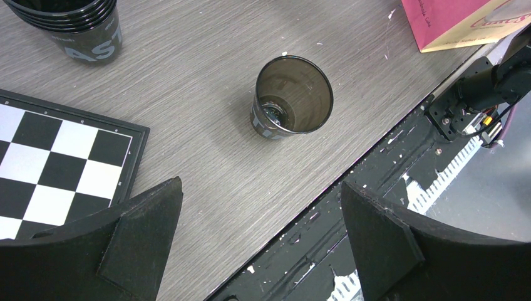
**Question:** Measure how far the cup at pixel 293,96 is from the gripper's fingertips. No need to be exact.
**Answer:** 222 mm

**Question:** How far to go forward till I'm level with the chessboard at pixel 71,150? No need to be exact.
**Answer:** 102 mm

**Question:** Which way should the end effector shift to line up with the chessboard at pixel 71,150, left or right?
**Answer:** left

